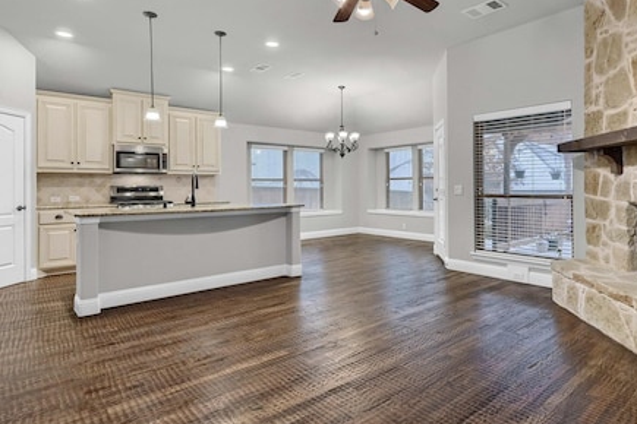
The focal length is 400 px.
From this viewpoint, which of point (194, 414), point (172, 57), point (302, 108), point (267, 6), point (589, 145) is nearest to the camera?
point (194, 414)

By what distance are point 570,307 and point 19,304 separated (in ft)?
17.6

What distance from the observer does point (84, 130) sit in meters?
6.08

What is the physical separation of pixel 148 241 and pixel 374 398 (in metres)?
3.02

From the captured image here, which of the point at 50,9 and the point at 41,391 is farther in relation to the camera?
the point at 50,9

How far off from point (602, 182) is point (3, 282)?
22.0 ft

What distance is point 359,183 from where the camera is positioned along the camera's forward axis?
9.92 meters

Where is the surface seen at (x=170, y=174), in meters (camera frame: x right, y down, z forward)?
(-2.49, -0.67, 7.07)

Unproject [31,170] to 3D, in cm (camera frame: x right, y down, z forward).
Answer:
(-366, -57, 548)

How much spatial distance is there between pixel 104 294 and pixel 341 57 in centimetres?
410

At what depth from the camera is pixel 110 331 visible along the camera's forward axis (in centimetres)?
356

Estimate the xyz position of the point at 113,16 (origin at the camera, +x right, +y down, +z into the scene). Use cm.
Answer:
(-219, -213, 440)

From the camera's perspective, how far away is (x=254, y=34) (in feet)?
15.6

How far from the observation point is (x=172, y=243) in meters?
4.53

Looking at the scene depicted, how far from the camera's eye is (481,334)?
124 inches

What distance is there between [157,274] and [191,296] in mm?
426

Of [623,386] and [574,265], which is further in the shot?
[574,265]

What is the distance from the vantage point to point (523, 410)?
6.91 feet

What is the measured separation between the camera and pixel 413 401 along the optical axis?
88.9 inches

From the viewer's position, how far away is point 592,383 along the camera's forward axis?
7.68 feet

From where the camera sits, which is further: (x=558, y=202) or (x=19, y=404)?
(x=558, y=202)

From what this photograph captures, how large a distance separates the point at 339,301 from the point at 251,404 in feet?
6.38

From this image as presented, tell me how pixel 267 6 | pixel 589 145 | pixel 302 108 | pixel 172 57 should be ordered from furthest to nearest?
pixel 302 108 → pixel 172 57 → pixel 267 6 → pixel 589 145
